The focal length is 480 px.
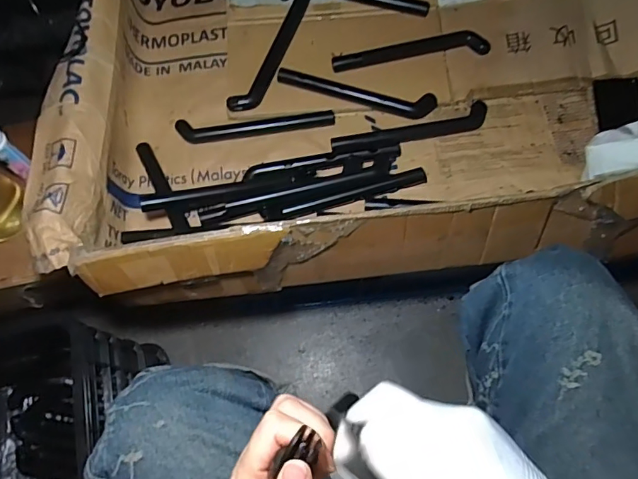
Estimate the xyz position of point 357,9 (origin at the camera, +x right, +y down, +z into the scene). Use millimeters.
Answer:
(63, -376, 793)

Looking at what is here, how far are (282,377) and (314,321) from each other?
0.371 feet

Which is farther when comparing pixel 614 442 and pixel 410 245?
pixel 410 245

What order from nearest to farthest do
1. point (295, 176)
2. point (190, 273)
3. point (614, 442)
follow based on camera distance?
1. point (614, 442)
2. point (190, 273)
3. point (295, 176)

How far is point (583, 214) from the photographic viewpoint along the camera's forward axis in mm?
596

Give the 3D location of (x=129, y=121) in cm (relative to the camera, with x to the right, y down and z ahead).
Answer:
(-28.8, -17.9, 73.6)

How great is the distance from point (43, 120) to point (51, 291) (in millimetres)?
294

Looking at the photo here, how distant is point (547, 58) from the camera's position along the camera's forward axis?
2.429 feet

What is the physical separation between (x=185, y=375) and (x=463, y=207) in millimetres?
356

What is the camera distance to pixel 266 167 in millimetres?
708

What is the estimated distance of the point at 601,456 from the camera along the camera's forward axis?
0.414 m

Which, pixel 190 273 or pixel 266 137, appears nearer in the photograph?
pixel 190 273

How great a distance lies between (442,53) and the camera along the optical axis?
0.763 m

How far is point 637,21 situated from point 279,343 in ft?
2.469

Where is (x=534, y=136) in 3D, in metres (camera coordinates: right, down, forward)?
(0.321, -0.154, 0.724)

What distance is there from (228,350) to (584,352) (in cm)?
60.3

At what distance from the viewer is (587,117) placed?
2.334ft

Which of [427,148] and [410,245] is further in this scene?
[427,148]

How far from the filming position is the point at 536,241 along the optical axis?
634mm

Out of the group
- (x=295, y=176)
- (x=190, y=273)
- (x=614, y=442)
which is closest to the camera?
(x=614, y=442)

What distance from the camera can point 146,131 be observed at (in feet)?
2.419

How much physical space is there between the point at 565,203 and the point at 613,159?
0.253ft

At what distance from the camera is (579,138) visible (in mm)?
712
